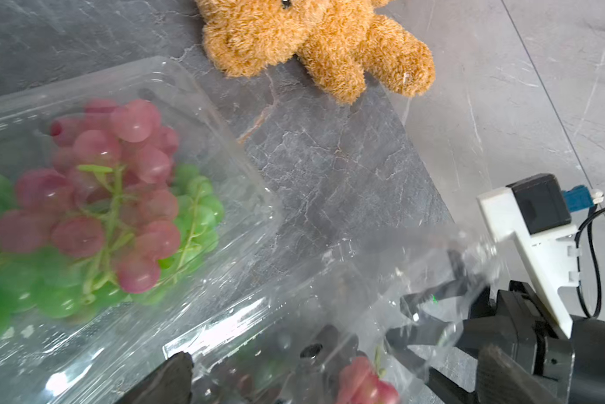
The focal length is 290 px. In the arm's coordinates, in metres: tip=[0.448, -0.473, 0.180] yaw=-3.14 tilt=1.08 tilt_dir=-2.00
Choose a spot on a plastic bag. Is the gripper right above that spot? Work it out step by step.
Plastic bag: at (7, 398)
Spot straight below the gripper: (204, 366)
Gap right in the picture: about -0.091 m
Gap up in the picture: about -0.013 m
Picture right, in the arm's axes = (cos(yaw), sin(yaw)) = (cos(-3.14), sin(-3.14)) = (-1.000, -0.002)
Picture up, in the arm's axes = (-sin(yaw), cos(yaw)) = (0.002, -1.000)
Move = gap right * picture right + gap up * picture up = -0.091 * (-1.000, -0.002) + (-0.013) * (0.002, -1.000) = (0.091, 0.013) m
Goal = tip + move = (0.448, -0.473) + (0.091, 0.013) = (0.539, -0.460) m
Distance to move = sqrt(0.091^2 + 0.013^2) = 0.092 m
Lined up (within 0.02 m)? 0.092 >= 0.02, so no
